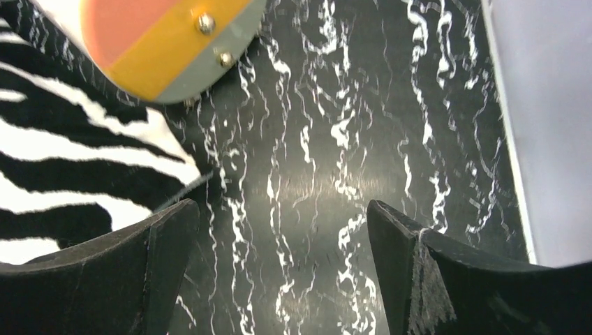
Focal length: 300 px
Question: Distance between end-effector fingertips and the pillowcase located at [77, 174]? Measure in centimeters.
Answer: 22.4

